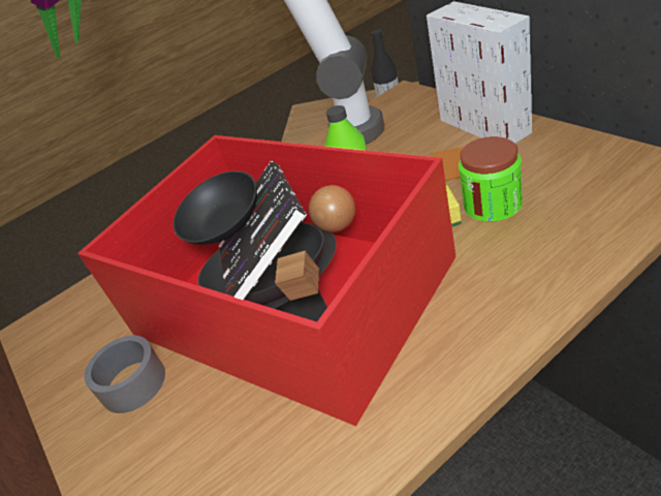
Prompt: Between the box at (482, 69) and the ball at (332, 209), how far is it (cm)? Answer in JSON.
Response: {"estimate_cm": 38.4}

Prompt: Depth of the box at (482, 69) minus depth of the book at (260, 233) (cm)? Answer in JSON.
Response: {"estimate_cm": 23.0}

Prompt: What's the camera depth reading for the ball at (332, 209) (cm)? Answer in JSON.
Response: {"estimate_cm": 79.2}

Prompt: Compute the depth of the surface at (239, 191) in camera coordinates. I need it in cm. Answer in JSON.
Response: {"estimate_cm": 84.1}

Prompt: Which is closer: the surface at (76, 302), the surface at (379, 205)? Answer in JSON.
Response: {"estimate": "surface at (379, 205)"}

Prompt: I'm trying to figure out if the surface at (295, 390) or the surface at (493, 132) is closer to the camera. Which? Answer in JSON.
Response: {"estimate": "surface at (295, 390)"}

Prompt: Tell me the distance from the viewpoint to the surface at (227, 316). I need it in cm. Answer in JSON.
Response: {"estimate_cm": 65.4}

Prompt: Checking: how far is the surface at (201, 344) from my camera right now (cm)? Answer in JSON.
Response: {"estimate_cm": 75.4}

